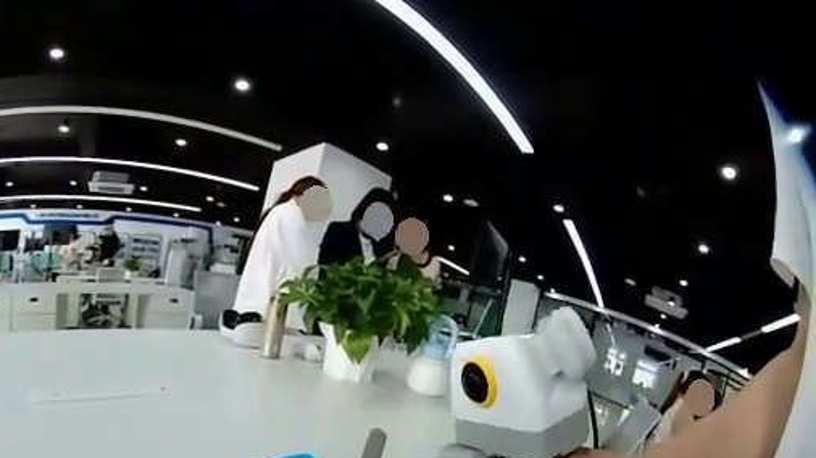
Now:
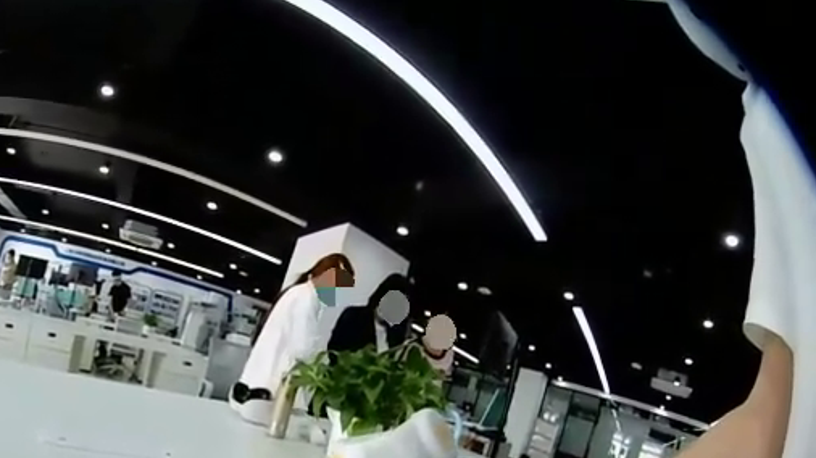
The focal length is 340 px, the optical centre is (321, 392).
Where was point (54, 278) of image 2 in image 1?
[28, 245]
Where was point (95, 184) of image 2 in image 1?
[57, 145]
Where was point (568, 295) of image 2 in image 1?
[558, 208]
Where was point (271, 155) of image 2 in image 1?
[238, 84]
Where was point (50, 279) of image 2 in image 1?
[25, 247]
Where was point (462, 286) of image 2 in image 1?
[447, 198]
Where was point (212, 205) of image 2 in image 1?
[181, 142]
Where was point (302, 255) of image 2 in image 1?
[279, 179]
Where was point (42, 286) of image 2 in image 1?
[17, 256]
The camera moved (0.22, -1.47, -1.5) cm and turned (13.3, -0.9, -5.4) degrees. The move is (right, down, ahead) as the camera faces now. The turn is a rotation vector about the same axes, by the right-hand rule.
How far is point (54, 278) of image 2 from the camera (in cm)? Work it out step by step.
Match in image 1: (28, 245)
Lens distortion: too large to triangulate
Estimated depth ≈ 369.0 cm
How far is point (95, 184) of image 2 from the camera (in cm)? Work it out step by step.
Match in image 1: (57, 145)
Lens distortion: too large to triangulate
Estimated depth ≈ 303.9 cm
